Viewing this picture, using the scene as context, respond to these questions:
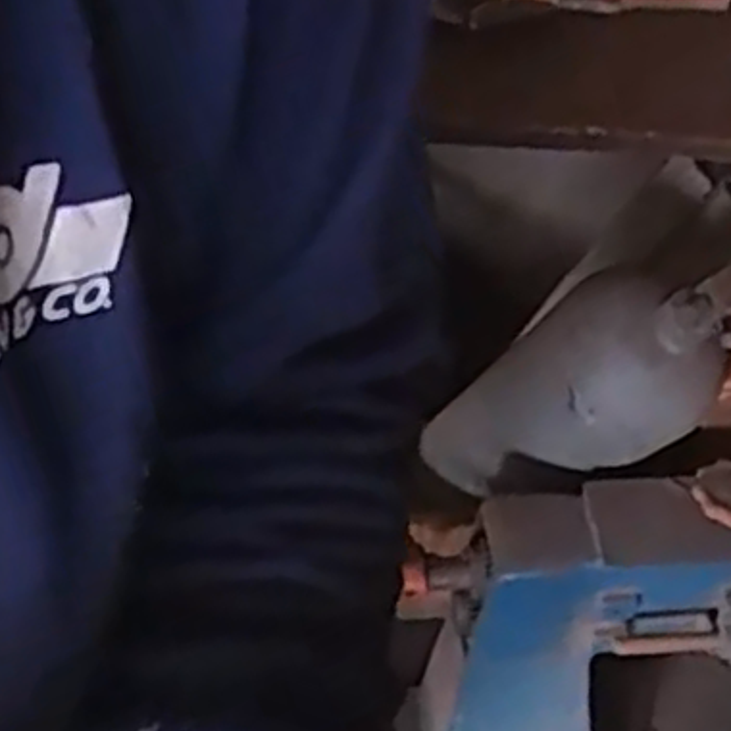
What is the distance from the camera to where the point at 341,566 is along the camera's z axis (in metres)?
0.330

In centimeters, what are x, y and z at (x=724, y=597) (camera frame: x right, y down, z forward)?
(30.9, 20.0, 99.6)

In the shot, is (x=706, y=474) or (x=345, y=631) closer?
(x=345, y=631)

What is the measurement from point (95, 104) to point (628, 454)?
0.828m

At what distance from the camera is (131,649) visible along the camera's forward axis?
0.302m

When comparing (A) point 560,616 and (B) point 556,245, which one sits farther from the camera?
(B) point 556,245

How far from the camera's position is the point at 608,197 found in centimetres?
126.1

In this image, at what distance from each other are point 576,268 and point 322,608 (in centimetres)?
106.1

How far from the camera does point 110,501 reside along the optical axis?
0.255 meters

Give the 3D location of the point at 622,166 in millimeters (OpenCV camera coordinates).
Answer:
(266, -206, 1232)

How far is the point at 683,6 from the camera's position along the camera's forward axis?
2.931ft

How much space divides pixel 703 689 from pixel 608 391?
542 mm

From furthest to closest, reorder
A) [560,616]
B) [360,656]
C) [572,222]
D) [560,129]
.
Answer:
[572,222] > [560,616] > [560,129] > [360,656]

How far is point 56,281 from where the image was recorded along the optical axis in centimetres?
22.2

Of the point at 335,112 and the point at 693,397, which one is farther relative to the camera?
the point at 693,397

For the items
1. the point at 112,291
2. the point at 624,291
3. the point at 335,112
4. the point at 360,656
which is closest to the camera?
the point at 112,291

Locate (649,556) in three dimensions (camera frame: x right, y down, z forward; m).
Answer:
(0.244, 0.164, 1.000)

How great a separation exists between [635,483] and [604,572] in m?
0.085

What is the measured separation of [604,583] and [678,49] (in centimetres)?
44.3

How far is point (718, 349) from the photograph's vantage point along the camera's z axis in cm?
96.1

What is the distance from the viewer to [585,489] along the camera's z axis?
39.52 inches

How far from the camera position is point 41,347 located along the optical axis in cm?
22.4

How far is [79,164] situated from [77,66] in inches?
0.67
